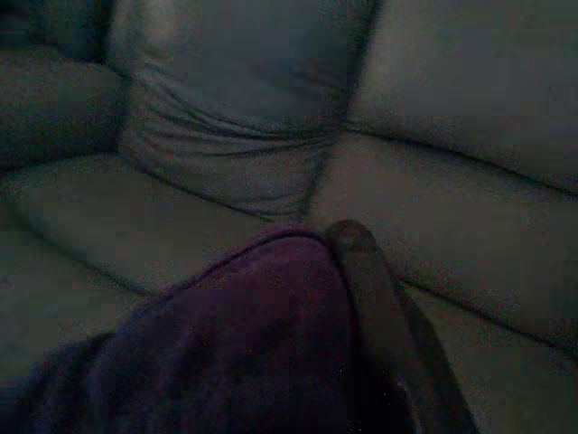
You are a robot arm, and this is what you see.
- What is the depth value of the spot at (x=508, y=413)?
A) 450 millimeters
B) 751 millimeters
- A)
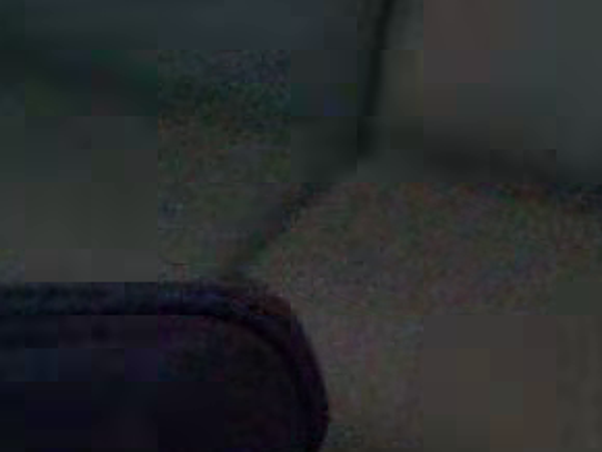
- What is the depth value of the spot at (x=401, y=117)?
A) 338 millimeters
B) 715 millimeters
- B)
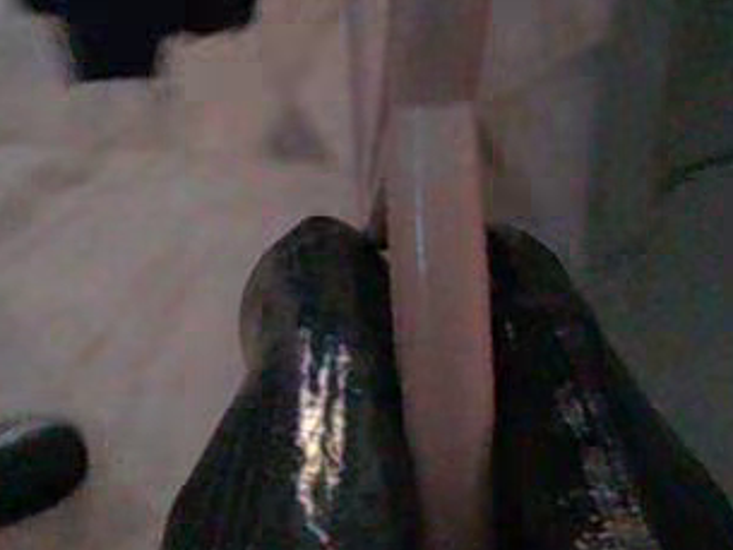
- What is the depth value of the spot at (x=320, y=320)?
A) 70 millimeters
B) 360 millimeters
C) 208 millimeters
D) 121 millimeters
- A)
